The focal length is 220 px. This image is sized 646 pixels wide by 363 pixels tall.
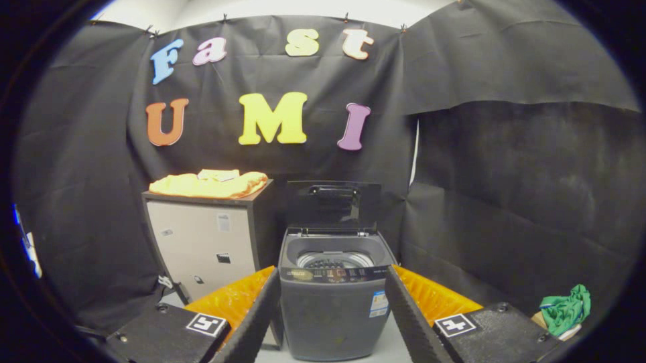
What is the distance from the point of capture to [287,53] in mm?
1000

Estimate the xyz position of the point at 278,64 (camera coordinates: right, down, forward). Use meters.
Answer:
(-0.259, -0.743, 1.013)

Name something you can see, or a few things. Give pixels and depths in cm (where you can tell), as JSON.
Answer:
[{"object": "dark grey top-loading washing machine", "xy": [334, 304], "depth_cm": 56.4}, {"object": "cabinet", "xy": [203, 244], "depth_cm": 59.0}, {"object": "green cloth", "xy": [564, 309]}]

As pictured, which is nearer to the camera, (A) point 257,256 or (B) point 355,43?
(A) point 257,256

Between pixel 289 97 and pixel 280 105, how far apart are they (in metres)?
0.070

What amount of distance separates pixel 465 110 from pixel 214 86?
4.266ft

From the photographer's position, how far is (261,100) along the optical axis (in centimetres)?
104.7

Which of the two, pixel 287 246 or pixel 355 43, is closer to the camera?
pixel 287 246

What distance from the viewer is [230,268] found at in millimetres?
619

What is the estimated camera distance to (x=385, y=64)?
1048 mm

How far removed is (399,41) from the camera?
1022mm

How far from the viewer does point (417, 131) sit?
112.7 cm

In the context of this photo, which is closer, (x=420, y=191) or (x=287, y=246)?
(x=287, y=246)

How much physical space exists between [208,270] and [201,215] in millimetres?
245

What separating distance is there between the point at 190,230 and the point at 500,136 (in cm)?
114.4

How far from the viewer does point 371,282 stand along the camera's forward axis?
1.821 ft

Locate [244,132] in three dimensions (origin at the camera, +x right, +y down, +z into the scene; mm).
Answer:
(-426, -299, 1082)

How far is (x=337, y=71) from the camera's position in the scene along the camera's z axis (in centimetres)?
104.6
